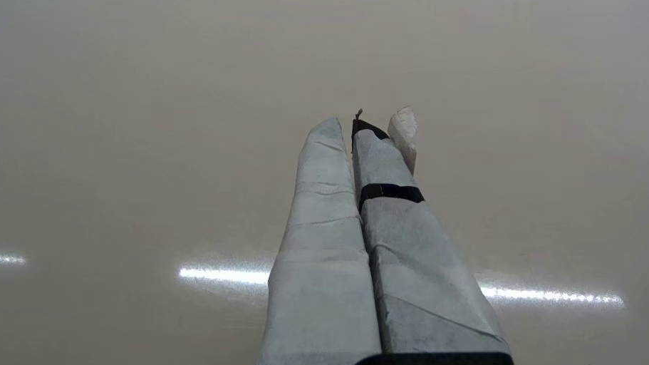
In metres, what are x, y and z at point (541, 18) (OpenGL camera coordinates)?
(0.135, 0.102, -0.281)

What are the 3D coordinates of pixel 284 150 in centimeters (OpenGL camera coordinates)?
(-2.1, 1.8, -24.4)

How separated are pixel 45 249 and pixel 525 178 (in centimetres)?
24.2

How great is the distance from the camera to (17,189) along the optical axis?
23.7 centimetres

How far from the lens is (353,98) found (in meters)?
0.257

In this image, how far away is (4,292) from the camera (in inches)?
8.40

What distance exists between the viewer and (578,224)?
22.4 cm

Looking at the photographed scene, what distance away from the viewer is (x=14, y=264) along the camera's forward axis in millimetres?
219

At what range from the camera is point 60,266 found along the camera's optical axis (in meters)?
0.219

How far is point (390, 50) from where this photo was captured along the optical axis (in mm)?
272

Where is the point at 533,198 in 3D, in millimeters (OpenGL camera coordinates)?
(104, -8, -230)

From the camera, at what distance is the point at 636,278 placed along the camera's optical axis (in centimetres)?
21.2

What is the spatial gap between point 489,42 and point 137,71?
213 millimetres

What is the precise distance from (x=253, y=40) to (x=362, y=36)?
0.068 m

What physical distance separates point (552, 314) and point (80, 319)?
211 mm

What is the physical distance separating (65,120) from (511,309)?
25.3 cm

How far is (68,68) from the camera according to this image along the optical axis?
0.889 ft

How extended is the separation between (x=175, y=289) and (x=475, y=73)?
0.199 metres
